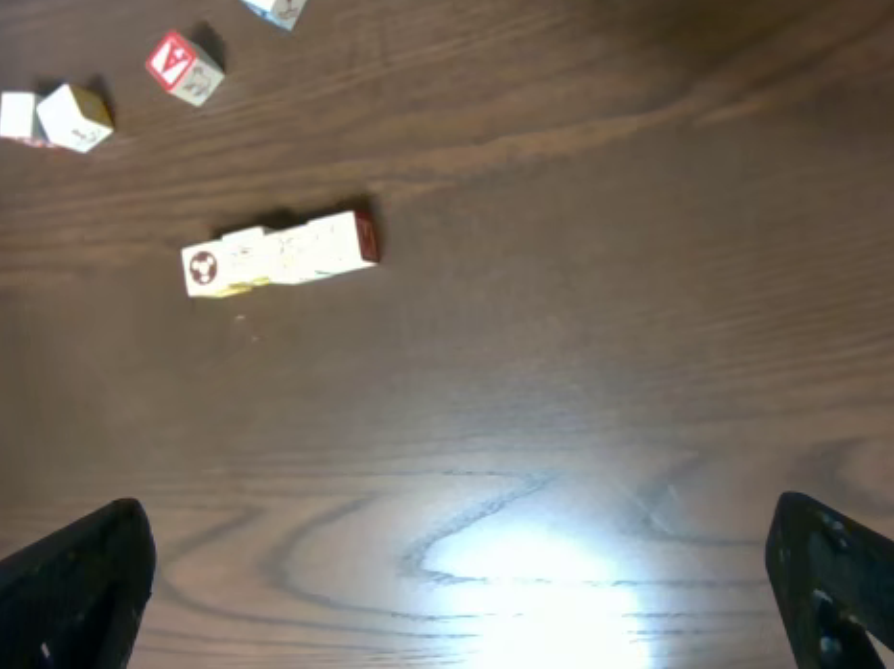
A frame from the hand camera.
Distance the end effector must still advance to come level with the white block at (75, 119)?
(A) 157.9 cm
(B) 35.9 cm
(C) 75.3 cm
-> B
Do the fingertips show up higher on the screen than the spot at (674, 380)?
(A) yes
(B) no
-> B
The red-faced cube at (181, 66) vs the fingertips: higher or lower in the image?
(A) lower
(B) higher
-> B
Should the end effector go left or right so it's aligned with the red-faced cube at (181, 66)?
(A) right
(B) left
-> B
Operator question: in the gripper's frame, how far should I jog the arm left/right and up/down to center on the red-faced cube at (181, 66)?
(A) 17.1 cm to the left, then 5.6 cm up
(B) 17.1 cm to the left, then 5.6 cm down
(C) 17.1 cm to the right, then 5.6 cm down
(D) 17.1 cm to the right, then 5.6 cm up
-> A
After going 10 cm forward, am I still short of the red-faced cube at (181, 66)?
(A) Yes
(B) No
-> A
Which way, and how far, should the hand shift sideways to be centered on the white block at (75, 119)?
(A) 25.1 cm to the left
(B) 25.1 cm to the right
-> A
